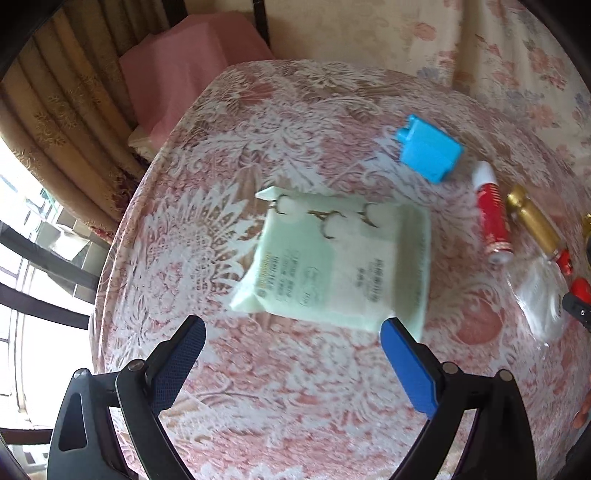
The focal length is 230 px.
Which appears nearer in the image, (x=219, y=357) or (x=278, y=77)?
(x=219, y=357)

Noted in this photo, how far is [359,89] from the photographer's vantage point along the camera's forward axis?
268 millimetres

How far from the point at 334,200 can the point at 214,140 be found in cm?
18.6

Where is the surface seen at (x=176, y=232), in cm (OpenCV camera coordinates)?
(-11.2, -2.0, 19.8)

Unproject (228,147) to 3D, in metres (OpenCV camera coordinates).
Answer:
(-0.074, -0.121, 0.234)

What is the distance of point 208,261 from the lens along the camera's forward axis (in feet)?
0.606

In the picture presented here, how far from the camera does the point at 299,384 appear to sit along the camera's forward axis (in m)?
0.145

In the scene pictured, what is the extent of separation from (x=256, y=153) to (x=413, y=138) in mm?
161

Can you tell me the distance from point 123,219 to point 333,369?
0.879ft

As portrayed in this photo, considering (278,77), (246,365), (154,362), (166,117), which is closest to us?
(154,362)

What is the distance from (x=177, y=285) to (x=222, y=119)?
0.737 ft

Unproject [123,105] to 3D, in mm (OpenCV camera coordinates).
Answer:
(-534, -470, 450)

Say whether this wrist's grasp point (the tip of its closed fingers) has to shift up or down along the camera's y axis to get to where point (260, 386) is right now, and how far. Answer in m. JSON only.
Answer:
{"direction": "down", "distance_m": 0.063}

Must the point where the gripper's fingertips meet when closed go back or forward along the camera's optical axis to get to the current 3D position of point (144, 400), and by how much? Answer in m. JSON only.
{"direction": "back", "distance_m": 0.082}

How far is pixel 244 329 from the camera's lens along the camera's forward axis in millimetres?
163

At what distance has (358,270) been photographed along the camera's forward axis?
0.430 ft

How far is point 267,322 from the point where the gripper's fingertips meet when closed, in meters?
0.041

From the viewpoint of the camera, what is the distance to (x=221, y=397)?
144mm

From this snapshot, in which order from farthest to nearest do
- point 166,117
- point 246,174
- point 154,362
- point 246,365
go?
1. point 166,117
2. point 246,174
3. point 246,365
4. point 154,362

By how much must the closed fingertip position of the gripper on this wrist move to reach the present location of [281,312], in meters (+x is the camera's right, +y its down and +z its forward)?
(-0.007, 0.002, 0.010)

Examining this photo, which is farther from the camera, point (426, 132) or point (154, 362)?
point (426, 132)

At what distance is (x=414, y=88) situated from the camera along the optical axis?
0.275 meters

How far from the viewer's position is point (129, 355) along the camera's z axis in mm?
157

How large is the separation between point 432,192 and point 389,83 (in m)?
0.243

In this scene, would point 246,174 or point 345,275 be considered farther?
point 246,174

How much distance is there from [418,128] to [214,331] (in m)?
0.245

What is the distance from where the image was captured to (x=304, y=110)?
25.1 centimetres
